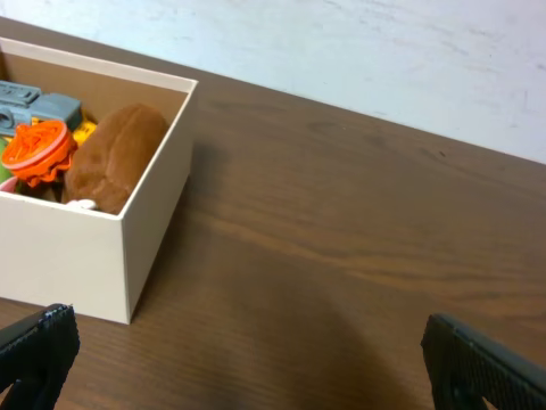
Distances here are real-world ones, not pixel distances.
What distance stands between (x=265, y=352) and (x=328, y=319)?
59mm

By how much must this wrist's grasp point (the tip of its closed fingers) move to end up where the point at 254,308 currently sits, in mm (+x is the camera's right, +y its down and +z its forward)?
(-8, 43, 184)

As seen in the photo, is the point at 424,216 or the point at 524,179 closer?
the point at 424,216

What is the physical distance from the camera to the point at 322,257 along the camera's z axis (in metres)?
0.34

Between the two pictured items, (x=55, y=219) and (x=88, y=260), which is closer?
(x=55, y=219)

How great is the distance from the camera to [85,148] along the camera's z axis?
26.1 cm

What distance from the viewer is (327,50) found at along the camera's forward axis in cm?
55.3

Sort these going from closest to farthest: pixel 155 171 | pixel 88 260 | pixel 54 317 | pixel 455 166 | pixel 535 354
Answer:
pixel 54 317 → pixel 88 260 → pixel 155 171 → pixel 535 354 → pixel 455 166

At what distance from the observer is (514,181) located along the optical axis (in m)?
0.53

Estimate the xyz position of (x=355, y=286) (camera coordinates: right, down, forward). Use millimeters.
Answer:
(69, 69, 319)

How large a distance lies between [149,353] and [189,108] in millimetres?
186

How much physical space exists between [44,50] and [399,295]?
1.233 feet

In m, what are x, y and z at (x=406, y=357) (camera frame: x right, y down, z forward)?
(0.098, 0.112, 0.278)

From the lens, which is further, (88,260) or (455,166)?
(455,166)

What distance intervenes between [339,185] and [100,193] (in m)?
0.26

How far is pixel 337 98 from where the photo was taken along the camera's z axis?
0.59 metres

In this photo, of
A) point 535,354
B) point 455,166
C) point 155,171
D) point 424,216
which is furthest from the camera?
point 455,166

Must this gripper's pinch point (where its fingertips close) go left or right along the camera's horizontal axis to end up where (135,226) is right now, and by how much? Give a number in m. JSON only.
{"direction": "left", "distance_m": 0.071}

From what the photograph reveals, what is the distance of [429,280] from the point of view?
34.5cm

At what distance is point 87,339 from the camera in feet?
0.76

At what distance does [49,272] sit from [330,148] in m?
0.37

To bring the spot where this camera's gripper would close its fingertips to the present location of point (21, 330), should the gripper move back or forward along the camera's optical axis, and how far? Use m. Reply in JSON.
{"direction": "back", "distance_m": 0.019}

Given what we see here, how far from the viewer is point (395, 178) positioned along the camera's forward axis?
1.543ft

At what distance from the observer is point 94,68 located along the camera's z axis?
0.32 m

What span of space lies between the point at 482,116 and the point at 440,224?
26.0 cm

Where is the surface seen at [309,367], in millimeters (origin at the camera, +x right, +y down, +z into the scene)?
(25, 111, 254)

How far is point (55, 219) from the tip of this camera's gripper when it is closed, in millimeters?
138
